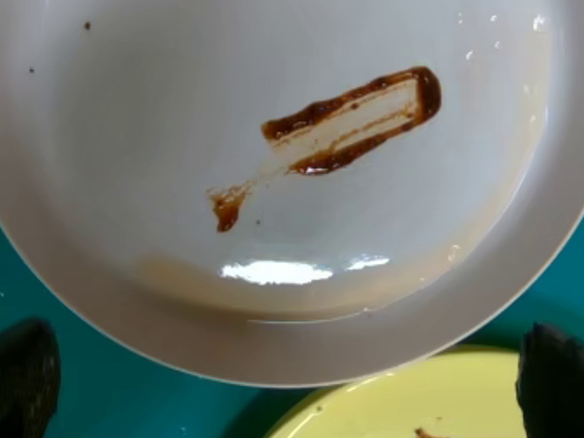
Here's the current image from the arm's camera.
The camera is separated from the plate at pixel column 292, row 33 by 17cm.
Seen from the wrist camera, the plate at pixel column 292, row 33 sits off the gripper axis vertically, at 3cm up.
